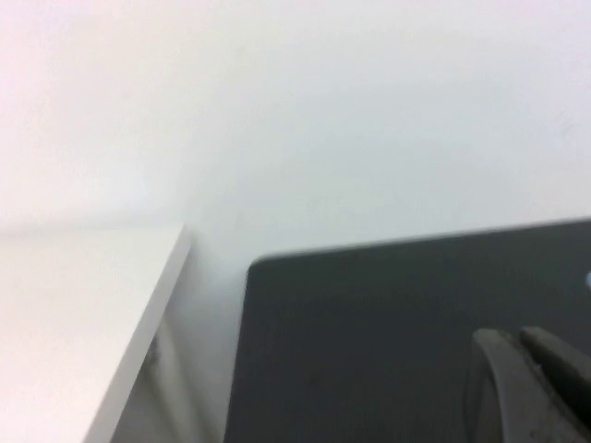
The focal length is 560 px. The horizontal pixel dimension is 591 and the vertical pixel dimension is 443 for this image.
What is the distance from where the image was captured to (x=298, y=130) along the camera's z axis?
25.43 inches

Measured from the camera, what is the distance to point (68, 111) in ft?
2.172

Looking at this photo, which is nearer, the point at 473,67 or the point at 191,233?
the point at 473,67

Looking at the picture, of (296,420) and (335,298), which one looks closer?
(296,420)

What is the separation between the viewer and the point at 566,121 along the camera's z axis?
2.023ft

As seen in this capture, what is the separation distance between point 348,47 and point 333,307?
0.278 metres

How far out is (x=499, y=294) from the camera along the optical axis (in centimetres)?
57.7

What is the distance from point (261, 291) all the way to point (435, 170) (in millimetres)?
246

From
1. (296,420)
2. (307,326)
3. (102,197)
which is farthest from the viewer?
(102,197)

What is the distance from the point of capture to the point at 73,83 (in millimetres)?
644

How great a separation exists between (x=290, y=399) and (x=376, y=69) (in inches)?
13.79

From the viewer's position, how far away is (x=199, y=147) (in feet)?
2.194

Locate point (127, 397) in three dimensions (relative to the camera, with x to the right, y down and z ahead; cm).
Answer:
(-15.4, 15.6, 51.5)

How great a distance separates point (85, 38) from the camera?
0.617 m

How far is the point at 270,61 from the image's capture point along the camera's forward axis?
610 mm

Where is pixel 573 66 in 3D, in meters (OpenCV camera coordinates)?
(0.286, -0.165, 0.587)

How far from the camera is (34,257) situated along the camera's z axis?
28.23 inches

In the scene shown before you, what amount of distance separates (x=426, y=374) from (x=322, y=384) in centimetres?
9.3

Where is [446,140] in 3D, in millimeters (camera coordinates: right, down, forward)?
(169, -97, 637)

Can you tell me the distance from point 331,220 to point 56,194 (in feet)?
1.154

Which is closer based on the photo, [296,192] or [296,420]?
[296,420]

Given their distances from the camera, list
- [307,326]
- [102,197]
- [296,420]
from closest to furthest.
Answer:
[296,420] < [307,326] < [102,197]

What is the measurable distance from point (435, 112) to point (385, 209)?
0.429 feet
